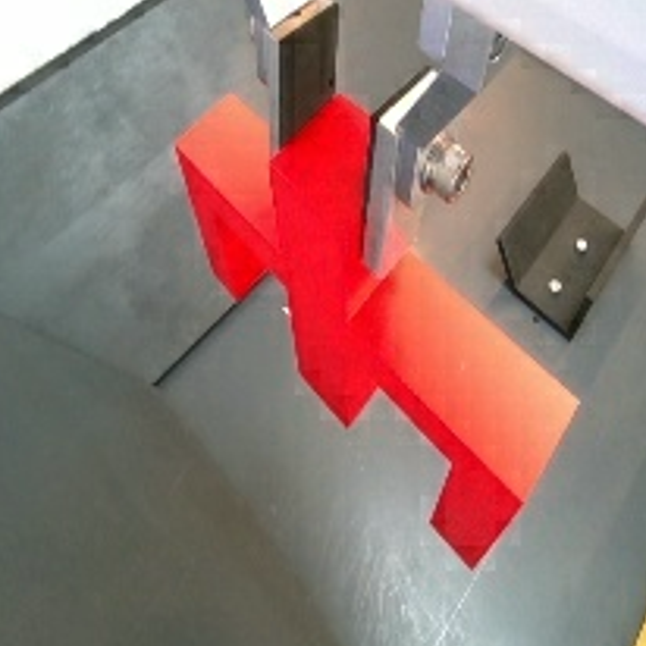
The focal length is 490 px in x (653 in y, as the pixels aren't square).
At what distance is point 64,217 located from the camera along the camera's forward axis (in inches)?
14.85

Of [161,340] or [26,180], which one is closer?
[26,180]

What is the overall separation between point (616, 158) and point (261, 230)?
0.49 meters

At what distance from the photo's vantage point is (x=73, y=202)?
38.0cm

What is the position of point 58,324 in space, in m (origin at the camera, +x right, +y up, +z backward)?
(-0.207, -0.001, -0.378)

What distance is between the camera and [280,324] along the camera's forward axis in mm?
447

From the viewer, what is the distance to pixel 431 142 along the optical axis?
0.12 metres

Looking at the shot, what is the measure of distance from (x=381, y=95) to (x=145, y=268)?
280 millimetres

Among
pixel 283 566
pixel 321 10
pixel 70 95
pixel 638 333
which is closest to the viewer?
pixel 321 10

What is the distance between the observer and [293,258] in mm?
174

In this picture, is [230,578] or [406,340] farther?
[230,578]

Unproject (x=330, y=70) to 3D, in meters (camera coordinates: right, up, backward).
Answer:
(0.002, 0.060, -0.154)

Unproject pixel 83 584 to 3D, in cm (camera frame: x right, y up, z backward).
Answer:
(-12.3, -10.0, -25.0)

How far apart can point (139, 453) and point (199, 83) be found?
9.53 inches

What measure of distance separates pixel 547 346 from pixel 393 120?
14.46 inches

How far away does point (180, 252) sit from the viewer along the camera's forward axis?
421 mm

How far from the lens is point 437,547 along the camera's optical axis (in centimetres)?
36.5

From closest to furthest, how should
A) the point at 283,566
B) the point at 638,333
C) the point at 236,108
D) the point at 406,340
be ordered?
1. the point at 406,340
2. the point at 236,108
3. the point at 283,566
4. the point at 638,333

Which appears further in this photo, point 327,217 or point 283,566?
point 283,566

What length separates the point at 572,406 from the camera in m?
0.15

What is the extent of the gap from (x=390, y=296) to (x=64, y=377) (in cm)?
27.8

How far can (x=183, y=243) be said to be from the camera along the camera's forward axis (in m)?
0.42

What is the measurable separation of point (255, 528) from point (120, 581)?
11.4 centimetres
